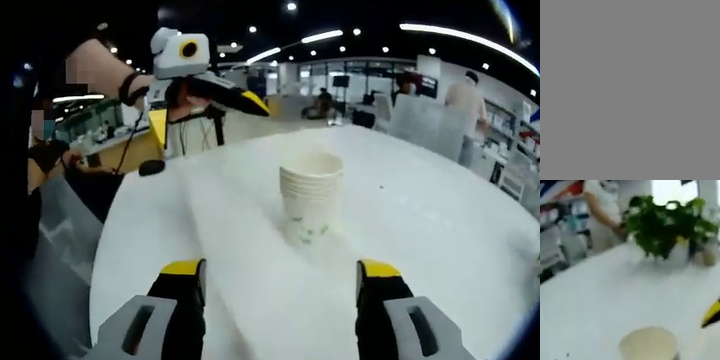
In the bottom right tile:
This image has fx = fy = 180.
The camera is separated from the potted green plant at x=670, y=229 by 0.655 m.
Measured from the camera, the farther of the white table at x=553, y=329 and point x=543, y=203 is point x=543, y=203.
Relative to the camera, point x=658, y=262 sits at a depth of 0.847 m.
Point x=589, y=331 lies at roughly 0.442 m from the camera.
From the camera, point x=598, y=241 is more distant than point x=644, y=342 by 1.260 m.
